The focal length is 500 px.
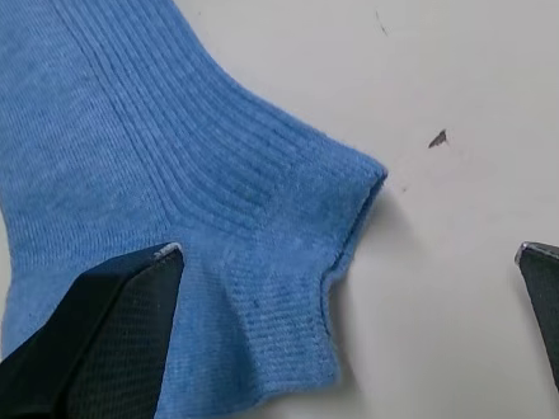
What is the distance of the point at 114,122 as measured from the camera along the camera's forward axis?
0.14 metres

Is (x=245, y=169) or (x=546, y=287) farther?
(x=245, y=169)

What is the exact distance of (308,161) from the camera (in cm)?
11.4

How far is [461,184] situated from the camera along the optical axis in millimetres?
121

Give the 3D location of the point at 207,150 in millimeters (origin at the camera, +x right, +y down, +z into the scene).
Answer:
(-18, -15, 127)

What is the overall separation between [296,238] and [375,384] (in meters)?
0.04

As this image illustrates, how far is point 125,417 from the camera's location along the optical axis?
0.235 feet

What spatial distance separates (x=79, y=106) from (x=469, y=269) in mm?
115

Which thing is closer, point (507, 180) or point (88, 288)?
point (88, 288)

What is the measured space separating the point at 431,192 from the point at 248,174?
4.5 cm

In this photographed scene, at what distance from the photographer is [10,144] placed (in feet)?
0.49

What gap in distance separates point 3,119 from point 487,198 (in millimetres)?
141

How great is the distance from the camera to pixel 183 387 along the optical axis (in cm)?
10.9

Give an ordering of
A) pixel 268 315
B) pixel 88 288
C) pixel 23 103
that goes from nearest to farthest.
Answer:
pixel 88 288 → pixel 268 315 → pixel 23 103

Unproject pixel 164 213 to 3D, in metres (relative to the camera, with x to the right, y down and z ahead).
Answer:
(-0.029, 0.001, 0.125)

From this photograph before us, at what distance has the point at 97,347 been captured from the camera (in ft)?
0.21

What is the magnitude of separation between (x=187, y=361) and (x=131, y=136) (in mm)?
63

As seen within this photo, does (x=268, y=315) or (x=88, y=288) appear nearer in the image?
(x=88, y=288)

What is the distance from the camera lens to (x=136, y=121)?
5.47 inches

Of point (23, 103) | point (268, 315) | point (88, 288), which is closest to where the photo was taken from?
point (88, 288)

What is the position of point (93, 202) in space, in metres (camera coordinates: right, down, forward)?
(-0.048, -0.002, 0.130)

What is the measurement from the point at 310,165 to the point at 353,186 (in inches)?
0.47

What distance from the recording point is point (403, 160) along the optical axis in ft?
0.41
